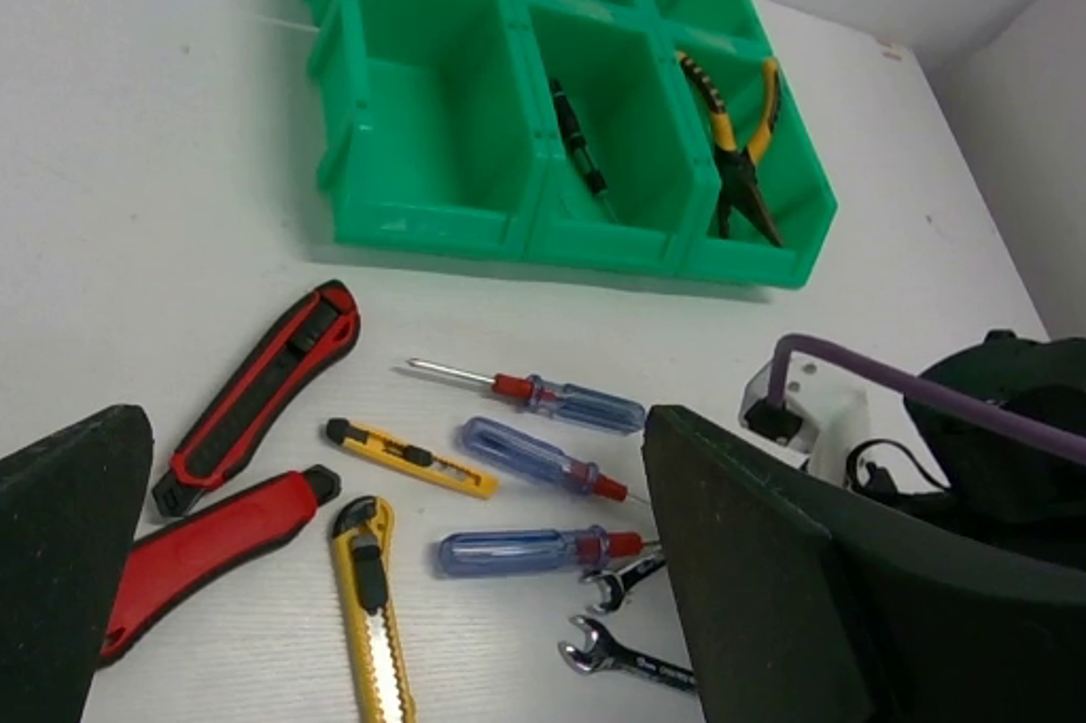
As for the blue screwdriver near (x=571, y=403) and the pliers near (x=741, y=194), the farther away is the pliers.
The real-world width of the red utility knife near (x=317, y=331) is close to 2.9 centimeters.
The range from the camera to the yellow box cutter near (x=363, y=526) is 41.3 centimeters.
